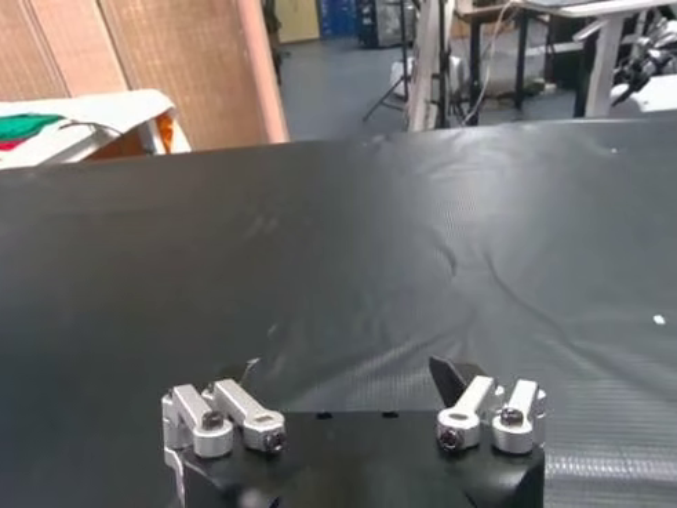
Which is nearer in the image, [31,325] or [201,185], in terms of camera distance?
[31,325]

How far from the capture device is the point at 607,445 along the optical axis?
0.723 feet

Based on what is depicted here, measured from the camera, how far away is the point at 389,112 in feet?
11.833

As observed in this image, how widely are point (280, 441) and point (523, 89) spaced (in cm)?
383.3

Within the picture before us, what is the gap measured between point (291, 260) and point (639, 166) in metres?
0.358

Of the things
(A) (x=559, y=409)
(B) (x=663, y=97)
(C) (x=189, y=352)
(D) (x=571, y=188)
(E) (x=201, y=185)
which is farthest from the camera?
(B) (x=663, y=97)

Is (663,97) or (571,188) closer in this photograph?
(571,188)

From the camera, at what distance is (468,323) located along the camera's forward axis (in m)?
0.304

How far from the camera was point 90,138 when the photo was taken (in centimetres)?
100.5

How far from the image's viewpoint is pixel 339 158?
1.929 feet

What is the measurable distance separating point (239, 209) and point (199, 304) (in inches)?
6.52

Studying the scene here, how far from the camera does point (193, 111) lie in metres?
1.940

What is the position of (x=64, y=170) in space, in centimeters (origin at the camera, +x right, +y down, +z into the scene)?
(-44.3, -13.4, 71.8)

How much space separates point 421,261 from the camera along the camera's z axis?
0.372 m

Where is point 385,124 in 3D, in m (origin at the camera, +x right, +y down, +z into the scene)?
(0.341, -0.942, 3.355)

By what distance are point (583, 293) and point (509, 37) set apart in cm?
429.5

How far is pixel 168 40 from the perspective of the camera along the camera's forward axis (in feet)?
5.909

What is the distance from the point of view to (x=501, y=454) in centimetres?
13.7

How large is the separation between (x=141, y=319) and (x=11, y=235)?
0.305m

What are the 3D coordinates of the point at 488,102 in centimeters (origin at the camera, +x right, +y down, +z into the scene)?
(111.2, -111.7, 340.8)

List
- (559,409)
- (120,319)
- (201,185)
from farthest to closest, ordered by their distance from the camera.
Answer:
(201,185) > (120,319) > (559,409)

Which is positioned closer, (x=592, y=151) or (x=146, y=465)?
(x=146, y=465)

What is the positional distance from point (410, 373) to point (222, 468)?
161 millimetres
